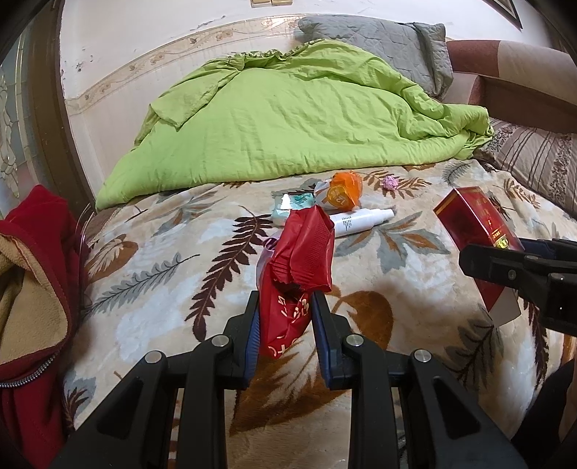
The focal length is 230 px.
Q: Is pixel 284,150 in excess of 24 centimetres from the lens?
A) Yes B) No
A: A
Q: Is the camera more than 20 centimetres away from pixel 159,124?
A) Yes B) No
A: A
Q: Q: distance between pixel 346,50 and pixel 284,150?
A) 73.7 centimetres B) 48.9 centimetres
A: B
Q: Depth estimate for pixel 100,191, please.
A) 109.7 centimetres B) 50.1 centimetres C) 10.5 centimetres D) 22.9 centimetres
A: B
